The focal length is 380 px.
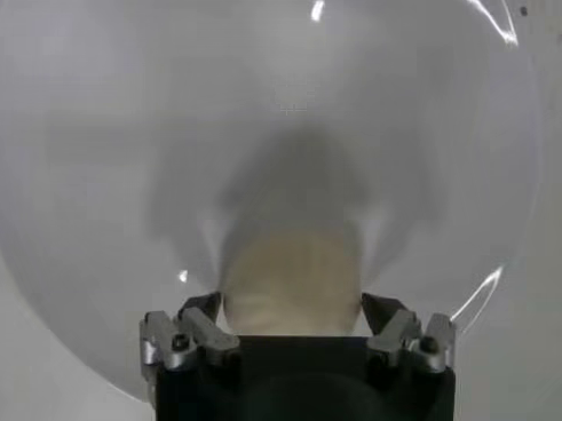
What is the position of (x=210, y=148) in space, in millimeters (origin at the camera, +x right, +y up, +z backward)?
(-41, 35, -213)

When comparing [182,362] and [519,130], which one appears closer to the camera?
[182,362]

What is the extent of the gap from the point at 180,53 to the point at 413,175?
14.9 cm

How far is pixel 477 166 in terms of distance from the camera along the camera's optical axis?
0.744 ft

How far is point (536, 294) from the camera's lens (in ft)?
0.789

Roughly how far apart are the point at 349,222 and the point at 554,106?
0.473 ft

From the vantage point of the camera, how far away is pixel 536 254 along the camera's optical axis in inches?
9.36

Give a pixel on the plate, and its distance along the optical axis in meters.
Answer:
(76, 172), 0.213 meters

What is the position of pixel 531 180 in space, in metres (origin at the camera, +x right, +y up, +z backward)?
(0.155, 0.019, -0.232)

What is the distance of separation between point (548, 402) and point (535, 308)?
0.066 metres

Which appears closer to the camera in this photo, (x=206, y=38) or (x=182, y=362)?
(x=182, y=362)

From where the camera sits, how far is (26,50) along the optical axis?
0.203m

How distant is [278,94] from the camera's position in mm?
208

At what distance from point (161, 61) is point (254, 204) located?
0.094 m

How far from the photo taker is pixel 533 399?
0.813ft

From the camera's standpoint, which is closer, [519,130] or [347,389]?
[347,389]

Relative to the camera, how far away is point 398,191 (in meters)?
0.223

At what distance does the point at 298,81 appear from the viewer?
207 millimetres
